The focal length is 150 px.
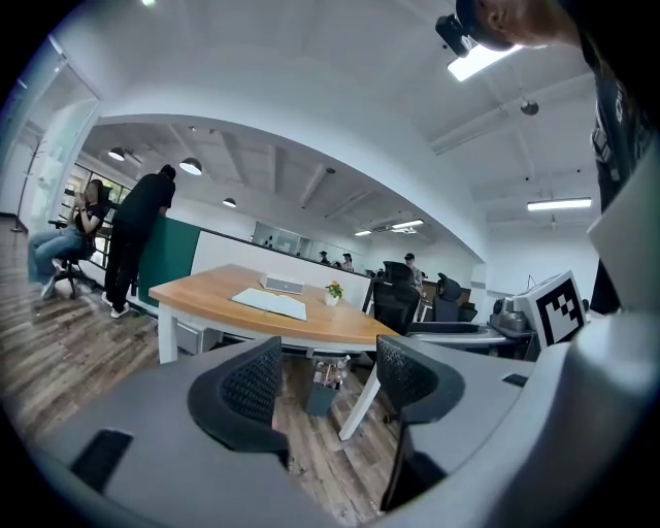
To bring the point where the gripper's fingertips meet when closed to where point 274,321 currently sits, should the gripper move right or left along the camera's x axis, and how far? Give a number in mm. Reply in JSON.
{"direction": "left", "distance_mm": 193}

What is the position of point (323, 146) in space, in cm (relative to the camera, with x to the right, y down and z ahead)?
(-8.1, -132.9, 155.8)

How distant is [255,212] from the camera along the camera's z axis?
4.955 m

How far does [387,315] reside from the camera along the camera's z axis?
1.266 m

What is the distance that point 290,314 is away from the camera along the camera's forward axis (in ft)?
1.884

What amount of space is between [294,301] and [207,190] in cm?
614.5

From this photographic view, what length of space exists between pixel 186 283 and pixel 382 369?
74.3 centimetres

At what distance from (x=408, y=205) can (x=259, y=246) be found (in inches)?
82.94

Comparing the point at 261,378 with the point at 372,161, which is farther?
the point at 372,161

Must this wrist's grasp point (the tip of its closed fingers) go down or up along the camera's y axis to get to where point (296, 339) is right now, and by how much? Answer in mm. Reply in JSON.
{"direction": "down", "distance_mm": 205}

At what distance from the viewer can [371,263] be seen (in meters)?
5.509

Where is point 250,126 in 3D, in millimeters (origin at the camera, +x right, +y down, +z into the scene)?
(-872, -1478, 1260)

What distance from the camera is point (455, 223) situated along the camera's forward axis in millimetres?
2424

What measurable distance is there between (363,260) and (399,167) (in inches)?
151.35

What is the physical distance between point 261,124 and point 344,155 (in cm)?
102.9

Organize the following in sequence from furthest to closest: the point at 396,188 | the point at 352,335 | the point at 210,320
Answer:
the point at 396,188
the point at 352,335
the point at 210,320

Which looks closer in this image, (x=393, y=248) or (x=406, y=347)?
(x=406, y=347)

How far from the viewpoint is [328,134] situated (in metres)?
1.574

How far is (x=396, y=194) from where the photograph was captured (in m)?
1.949

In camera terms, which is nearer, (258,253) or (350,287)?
(258,253)

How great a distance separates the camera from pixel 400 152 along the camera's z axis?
1952mm

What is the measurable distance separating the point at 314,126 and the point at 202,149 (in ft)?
13.680

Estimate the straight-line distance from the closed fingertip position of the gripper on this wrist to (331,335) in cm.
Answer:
45.6

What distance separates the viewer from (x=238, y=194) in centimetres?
474.1

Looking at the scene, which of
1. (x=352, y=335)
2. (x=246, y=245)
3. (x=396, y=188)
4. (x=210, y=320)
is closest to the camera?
(x=210, y=320)

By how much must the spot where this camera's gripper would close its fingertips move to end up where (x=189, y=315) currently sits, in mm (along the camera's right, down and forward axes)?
(-436, 108, 253)

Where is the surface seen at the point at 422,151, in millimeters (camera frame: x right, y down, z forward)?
(1572, -1899, 2100)
